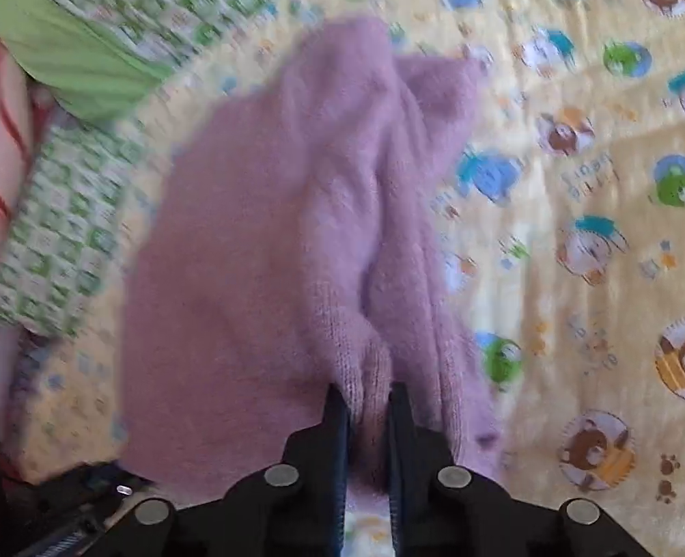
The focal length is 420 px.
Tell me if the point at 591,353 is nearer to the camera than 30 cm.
yes
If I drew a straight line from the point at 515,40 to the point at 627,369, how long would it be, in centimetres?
19.2
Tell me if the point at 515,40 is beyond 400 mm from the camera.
no
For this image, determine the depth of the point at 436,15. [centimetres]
23.8
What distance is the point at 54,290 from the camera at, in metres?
0.545
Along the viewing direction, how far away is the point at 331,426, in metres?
0.099
